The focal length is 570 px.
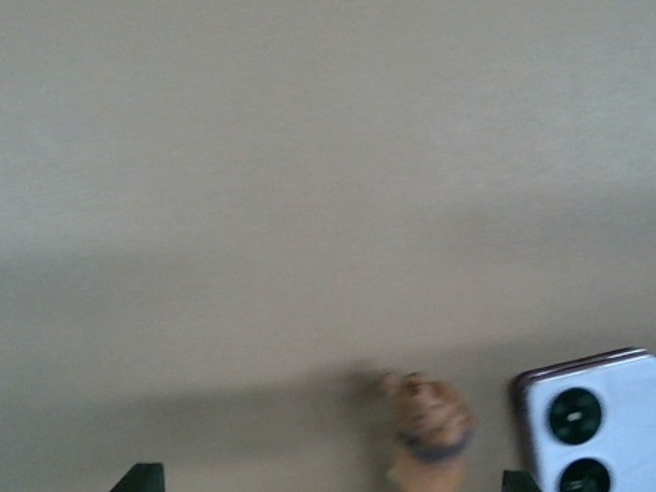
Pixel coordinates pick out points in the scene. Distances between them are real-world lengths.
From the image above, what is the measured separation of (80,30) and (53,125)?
4.5 cm

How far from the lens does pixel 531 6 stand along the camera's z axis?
277 mm

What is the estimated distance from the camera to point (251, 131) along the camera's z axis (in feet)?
0.92

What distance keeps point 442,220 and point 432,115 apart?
0.05m

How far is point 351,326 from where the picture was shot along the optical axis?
0.941 feet

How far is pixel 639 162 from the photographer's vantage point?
28.3cm

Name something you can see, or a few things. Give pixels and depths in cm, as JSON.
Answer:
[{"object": "lion statue", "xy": [426, 466], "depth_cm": 24.4}, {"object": "phone", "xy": [597, 432], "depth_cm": 28.1}]

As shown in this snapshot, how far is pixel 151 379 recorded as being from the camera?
287 millimetres

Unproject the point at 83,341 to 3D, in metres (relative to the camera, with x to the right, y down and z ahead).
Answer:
(-0.119, 0.047, 0.285)

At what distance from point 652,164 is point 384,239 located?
0.470 ft

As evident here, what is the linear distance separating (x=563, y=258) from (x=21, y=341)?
0.27 m

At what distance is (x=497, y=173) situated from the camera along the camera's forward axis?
283 millimetres

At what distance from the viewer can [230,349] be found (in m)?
0.29

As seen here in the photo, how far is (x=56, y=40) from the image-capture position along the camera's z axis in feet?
0.90

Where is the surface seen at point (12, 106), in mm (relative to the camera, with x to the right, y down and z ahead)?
(-144, -63, 277)
